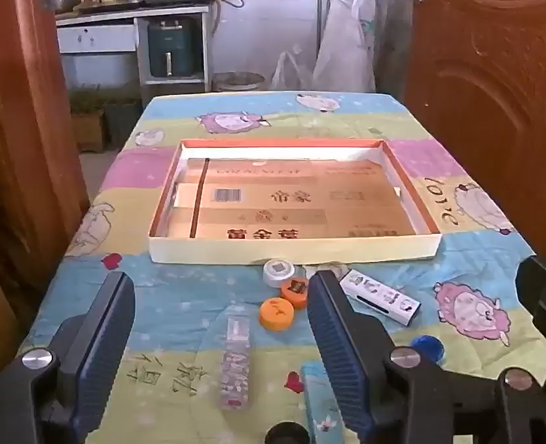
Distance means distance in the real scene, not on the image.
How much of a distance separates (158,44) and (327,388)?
188.8 cm

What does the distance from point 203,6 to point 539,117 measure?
1.466 m

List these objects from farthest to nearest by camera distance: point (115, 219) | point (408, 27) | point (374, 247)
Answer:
point (408, 27) → point (115, 219) → point (374, 247)

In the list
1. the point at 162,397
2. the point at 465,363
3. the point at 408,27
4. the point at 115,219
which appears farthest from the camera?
the point at 408,27

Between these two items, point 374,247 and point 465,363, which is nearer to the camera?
point 465,363

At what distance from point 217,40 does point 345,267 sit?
202.5 centimetres

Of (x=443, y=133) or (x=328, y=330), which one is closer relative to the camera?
(x=328, y=330)

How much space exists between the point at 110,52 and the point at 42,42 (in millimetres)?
1650

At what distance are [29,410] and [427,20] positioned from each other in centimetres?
128.7

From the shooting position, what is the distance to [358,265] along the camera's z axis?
0.404 meters

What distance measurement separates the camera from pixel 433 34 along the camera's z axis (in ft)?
3.400

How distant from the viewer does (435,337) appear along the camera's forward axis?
31.1 cm

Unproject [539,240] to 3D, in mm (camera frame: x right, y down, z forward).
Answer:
(557, 55, 703)

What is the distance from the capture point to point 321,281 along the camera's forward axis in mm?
114

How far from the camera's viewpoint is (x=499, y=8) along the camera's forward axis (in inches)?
28.09

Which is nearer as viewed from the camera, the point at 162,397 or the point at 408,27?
the point at 162,397

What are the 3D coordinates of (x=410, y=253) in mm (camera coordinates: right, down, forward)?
(143, 35, 402)

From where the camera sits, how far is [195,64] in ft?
6.064

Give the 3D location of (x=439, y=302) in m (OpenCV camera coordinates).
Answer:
(0.161, 0.080, 0.361)

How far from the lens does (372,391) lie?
0.078m

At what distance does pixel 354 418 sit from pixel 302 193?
42.6 centimetres

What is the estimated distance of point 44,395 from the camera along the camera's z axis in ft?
0.226

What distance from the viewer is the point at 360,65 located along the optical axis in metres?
1.591
